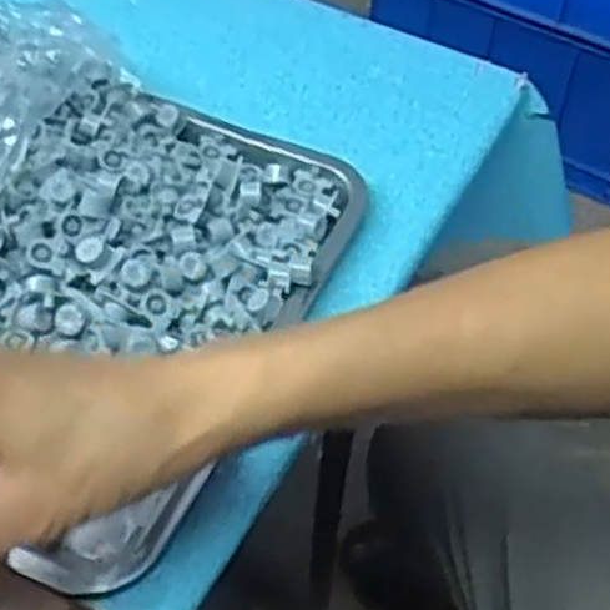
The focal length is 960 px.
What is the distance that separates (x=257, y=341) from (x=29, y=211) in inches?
8.10

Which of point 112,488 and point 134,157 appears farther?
point 134,157

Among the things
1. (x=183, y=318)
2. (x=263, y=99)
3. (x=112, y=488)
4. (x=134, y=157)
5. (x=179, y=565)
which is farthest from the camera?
(x=263, y=99)

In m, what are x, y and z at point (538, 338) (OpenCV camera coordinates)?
(0.090, 0.013, 0.369)

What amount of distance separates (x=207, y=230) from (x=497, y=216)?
0.281 meters

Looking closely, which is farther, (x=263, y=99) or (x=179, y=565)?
(x=263, y=99)

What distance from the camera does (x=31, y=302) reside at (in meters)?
0.484

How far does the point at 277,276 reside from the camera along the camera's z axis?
0.519m

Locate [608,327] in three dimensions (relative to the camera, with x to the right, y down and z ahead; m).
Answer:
(0.118, 0.009, 0.371)

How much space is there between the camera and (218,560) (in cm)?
44.6

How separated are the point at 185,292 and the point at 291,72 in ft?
0.669

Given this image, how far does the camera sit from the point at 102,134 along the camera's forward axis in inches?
22.16

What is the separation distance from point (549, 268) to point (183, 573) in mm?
213

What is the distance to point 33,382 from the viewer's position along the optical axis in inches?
13.48

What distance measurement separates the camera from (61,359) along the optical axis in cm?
35.2

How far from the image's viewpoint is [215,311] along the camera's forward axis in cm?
50.7

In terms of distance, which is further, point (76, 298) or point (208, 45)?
point (208, 45)

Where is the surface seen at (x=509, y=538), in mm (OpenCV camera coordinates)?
(137, 155, 647)

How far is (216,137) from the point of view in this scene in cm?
58.1

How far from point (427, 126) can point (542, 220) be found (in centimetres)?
17.2

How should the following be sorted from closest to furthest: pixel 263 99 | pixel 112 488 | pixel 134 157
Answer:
pixel 112 488 < pixel 134 157 < pixel 263 99

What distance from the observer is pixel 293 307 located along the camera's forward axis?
0.509m

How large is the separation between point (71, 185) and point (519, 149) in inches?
12.57
